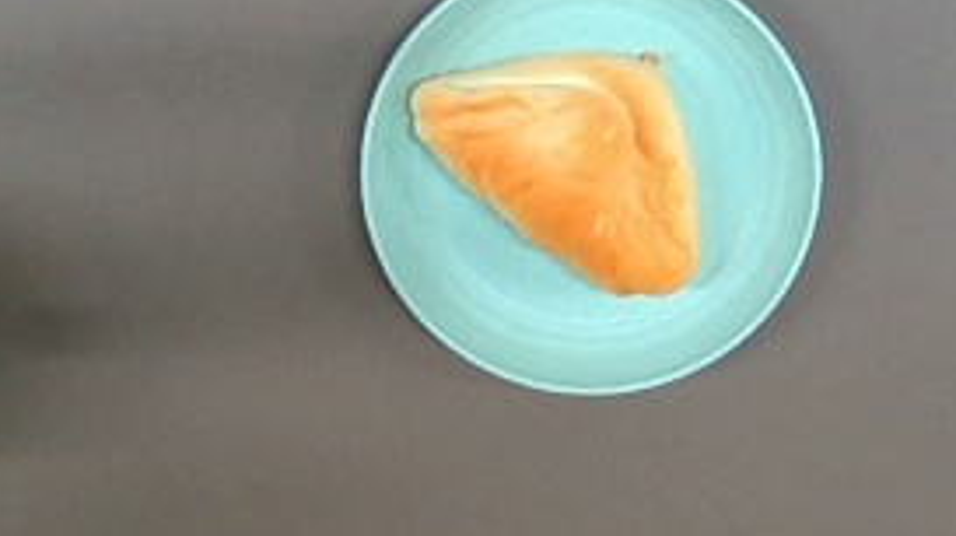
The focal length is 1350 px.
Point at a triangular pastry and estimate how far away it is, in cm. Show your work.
Location: (569, 169)
Edge pixels: (456, 175), (695, 175)
Size in the image = 695 - 456 = 239 px
Physical size: about 10.2 cm
Depth = focal length * physical size / size in the image = 1350 * 10.2 / 239 = 57.6 cm
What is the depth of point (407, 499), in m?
0.645
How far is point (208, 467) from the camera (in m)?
0.644
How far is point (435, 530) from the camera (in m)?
0.649
